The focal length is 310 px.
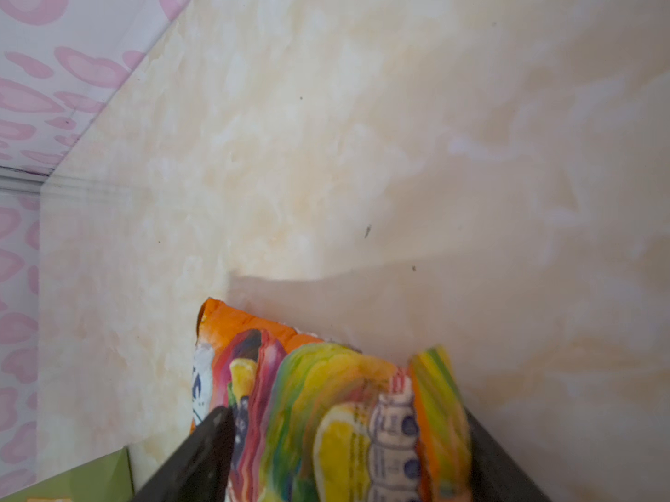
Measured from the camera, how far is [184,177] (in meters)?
0.21

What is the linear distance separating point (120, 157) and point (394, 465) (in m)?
0.33

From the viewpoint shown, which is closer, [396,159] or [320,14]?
[396,159]

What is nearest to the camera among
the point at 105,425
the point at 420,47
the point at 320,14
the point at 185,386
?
the point at 420,47

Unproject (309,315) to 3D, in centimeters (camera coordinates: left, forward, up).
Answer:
(1.1, 13.4, -2.6)

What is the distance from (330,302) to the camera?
127mm

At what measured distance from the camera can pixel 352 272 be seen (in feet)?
0.39

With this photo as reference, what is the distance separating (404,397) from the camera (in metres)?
0.08

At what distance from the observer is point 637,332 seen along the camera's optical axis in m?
0.07

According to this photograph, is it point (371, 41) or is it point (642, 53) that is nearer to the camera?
point (642, 53)

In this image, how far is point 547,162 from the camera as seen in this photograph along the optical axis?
8.1 cm

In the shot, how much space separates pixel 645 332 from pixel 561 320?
1.5cm

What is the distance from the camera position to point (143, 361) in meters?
0.25

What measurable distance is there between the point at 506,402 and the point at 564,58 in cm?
8.7

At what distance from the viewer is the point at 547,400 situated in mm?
80

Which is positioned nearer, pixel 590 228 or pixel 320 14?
pixel 590 228

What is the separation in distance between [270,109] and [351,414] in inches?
5.25

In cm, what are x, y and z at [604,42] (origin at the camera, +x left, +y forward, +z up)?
(-6.6, 7.4, 4.8)

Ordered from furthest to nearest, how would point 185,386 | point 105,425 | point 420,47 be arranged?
point 105,425
point 185,386
point 420,47

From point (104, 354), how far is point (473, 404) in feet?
1.16

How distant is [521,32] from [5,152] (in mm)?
709

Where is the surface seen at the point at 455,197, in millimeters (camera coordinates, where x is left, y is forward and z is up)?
(-37, 96, 16)

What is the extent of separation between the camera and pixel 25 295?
578mm
